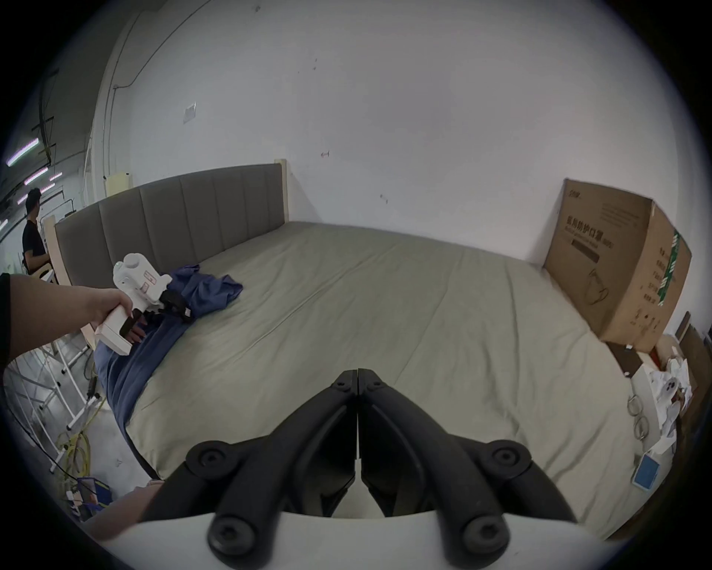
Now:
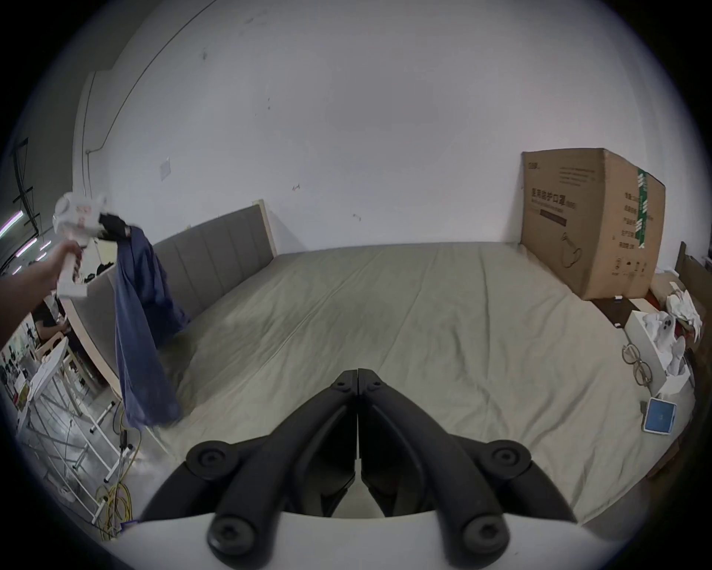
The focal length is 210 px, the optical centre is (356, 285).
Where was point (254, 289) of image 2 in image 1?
[258, 251]
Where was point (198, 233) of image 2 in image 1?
[209, 178]
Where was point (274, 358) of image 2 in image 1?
[270, 336]
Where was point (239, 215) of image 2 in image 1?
[258, 169]
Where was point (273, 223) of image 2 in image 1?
[292, 186]
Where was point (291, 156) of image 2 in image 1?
[328, 120]
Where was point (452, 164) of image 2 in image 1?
[496, 169]
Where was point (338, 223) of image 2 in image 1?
[362, 201]
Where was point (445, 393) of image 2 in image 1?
[472, 415]
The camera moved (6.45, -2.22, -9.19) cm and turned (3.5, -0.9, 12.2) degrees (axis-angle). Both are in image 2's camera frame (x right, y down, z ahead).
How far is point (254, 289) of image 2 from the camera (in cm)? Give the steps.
In image 1: (258, 251)
Lens distortion: small
Corrected for the turn = (258, 251) rotated by (-3.5, 0.9, -12.2) degrees = (259, 285)
Shift in x = 259 - 254 = 5 px, too small to triangulate
Depth ≈ 89.0 cm
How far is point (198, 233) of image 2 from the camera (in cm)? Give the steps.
In image 1: (209, 178)
Lens distortion: too large to triangulate
Depth ≈ 75.6 cm
